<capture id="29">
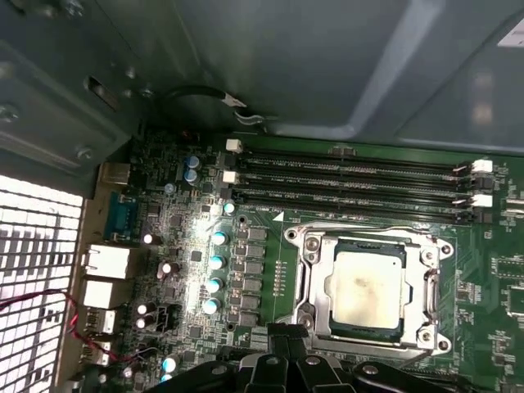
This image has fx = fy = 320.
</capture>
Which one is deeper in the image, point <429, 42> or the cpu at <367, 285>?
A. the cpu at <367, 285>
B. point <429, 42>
A
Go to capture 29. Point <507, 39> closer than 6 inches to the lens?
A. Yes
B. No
A
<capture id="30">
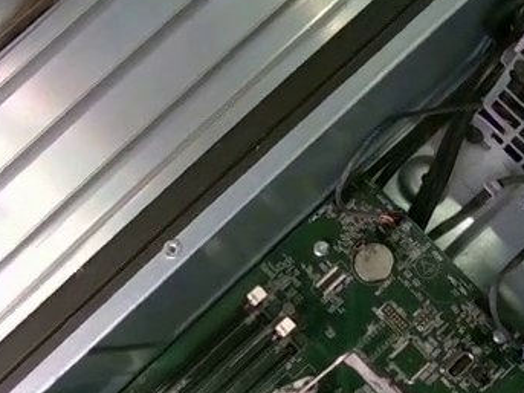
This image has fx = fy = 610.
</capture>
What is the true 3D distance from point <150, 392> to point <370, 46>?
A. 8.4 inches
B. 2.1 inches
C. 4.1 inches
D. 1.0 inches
A
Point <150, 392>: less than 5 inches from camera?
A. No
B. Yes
A
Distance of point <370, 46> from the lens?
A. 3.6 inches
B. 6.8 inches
B
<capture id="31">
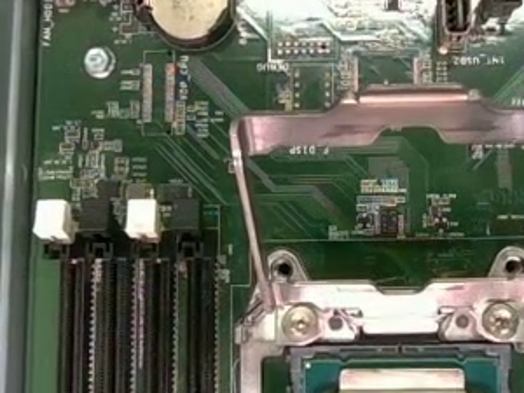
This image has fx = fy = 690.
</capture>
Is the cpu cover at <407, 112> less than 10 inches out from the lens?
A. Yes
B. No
A
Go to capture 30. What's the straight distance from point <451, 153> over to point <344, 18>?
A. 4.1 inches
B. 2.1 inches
A
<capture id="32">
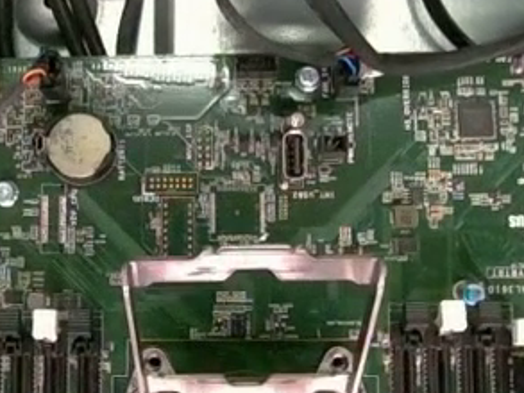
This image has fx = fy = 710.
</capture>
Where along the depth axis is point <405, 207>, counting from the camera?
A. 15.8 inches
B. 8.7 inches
B
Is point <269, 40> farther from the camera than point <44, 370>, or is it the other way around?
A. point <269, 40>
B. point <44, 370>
A
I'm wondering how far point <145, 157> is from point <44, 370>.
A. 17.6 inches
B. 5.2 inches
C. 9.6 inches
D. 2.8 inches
D
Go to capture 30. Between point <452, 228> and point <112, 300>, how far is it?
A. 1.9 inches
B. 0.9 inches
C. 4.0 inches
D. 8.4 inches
D
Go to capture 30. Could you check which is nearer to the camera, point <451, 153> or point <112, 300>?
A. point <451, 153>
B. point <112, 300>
B
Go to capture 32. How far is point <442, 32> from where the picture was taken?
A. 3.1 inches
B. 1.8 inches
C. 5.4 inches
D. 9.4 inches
D
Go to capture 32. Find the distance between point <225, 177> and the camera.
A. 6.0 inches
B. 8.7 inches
B
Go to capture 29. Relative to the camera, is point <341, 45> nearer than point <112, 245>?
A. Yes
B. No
A
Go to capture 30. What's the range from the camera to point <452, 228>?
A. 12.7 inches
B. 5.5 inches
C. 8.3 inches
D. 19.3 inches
A
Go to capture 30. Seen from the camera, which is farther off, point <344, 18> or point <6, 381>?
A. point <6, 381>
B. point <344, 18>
B
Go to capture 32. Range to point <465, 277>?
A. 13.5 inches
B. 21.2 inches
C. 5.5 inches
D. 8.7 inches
D
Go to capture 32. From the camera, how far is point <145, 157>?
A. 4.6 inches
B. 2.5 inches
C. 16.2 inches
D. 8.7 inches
D
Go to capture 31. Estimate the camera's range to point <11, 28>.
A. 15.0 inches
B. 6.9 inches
B
